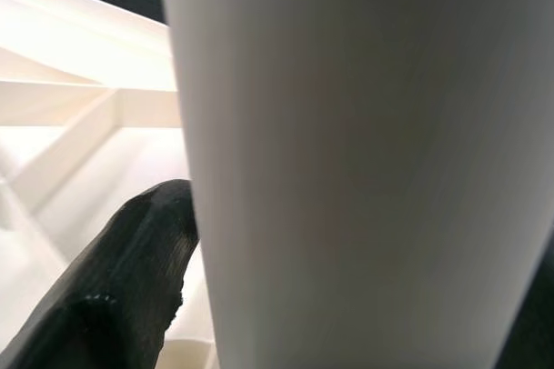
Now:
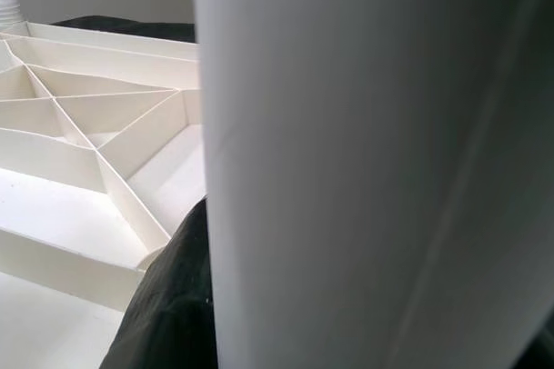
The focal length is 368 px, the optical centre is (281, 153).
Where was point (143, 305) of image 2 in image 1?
on the gripper
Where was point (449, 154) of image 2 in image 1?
out of view
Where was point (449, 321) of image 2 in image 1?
out of view
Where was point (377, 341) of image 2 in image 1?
out of view
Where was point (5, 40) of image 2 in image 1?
out of view
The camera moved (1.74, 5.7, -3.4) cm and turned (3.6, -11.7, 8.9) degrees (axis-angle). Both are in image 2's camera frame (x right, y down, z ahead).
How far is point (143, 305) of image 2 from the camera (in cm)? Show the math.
Match in image 1: it moves with the camera, so can't triangulate
Depth ≈ 6.3 cm
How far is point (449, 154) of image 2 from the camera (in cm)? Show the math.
Match in image 1: out of view, so can't triangulate
Depth ≈ 5.0 cm
